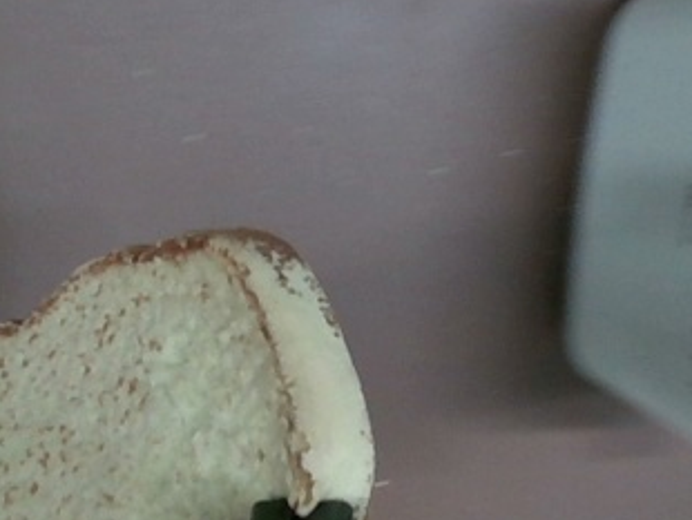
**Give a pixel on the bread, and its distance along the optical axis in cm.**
(141, 443), 18 cm

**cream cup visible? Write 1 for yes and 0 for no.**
0

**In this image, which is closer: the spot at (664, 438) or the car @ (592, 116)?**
Not in view

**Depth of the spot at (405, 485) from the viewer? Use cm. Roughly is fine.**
53 cm

